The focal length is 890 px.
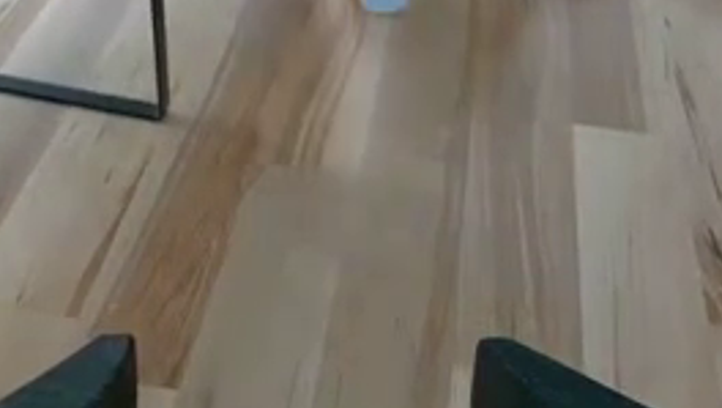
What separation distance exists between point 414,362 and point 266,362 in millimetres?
50

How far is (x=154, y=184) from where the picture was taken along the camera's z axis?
0.360m

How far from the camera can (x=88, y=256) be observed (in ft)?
1.075

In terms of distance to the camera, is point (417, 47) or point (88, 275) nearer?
point (88, 275)

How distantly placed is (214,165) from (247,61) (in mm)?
76

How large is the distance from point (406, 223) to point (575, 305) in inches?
2.77

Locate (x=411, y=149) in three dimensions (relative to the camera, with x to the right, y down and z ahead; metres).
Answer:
(0.020, -0.023, 0.389)

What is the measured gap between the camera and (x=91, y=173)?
0.361m

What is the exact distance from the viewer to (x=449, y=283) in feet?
1.099

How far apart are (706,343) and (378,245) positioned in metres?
0.120

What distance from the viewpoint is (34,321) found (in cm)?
30.3

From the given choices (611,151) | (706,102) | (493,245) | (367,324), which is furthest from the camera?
(706,102)

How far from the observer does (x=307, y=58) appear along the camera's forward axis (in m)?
0.431

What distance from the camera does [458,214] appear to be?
0.361m

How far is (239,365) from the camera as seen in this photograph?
0.299m

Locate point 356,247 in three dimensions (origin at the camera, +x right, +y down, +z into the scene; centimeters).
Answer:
(-0.3, 1.7, 34.4)

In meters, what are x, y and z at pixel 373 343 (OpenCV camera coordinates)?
(0.003, 0.049, 0.311)

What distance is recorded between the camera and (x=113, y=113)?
0.391m

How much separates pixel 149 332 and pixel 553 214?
0.167m

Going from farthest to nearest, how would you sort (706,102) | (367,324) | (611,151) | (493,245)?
1. (706,102)
2. (611,151)
3. (493,245)
4. (367,324)

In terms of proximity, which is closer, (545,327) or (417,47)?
(545,327)

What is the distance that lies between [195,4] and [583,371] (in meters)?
0.272
